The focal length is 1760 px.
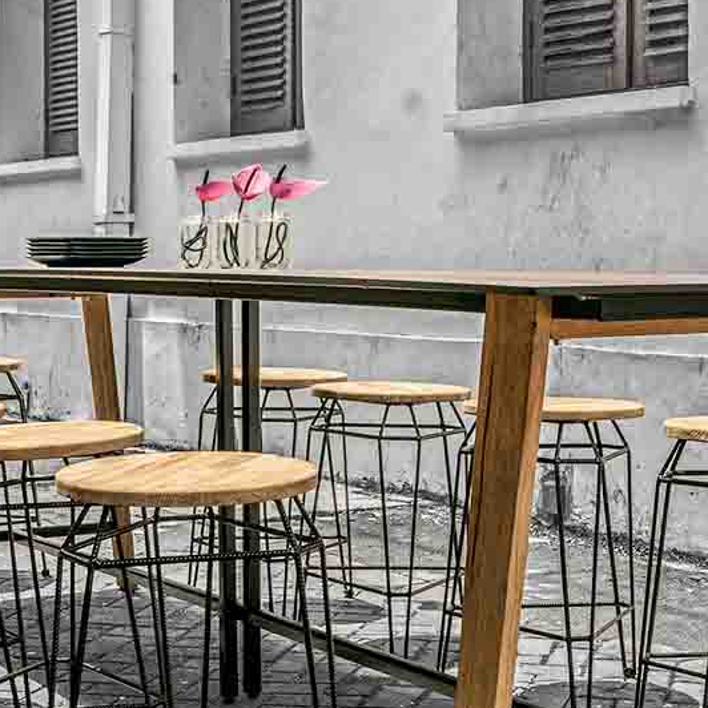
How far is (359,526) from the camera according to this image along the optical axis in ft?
25.5

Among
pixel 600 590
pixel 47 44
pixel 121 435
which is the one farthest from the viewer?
pixel 47 44

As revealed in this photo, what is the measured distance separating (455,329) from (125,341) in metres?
3.43

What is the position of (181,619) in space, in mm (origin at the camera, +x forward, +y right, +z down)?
(5833, -569, 879)

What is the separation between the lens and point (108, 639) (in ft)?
18.3

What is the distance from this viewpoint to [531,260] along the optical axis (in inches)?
309

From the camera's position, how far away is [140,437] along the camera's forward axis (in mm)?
4455

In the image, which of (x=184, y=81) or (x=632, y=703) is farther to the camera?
(x=184, y=81)

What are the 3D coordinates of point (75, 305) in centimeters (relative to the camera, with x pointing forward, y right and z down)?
(1194, -187, -32)

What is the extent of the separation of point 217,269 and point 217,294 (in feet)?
2.12

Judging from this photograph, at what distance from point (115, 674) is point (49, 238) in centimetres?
142

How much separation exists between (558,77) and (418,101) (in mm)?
798

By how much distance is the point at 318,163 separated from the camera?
952 cm

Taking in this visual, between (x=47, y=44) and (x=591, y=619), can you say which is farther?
(x=47, y=44)

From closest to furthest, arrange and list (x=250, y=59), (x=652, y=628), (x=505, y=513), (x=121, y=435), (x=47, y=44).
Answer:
(x=505, y=513) → (x=121, y=435) → (x=652, y=628) → (x=250, y=59) → (x=47, y=44)

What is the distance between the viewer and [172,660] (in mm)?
5287

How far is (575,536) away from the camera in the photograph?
7441 millimetres

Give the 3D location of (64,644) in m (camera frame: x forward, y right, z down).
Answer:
(5.33, -0.87, 0.88)

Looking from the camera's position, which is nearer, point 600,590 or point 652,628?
point 652,628

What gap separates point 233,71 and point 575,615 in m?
5.76

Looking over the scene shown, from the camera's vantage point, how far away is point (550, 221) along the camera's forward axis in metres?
7.71

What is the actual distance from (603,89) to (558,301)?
4.91 metres

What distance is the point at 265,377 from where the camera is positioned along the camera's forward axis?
6.14 meters
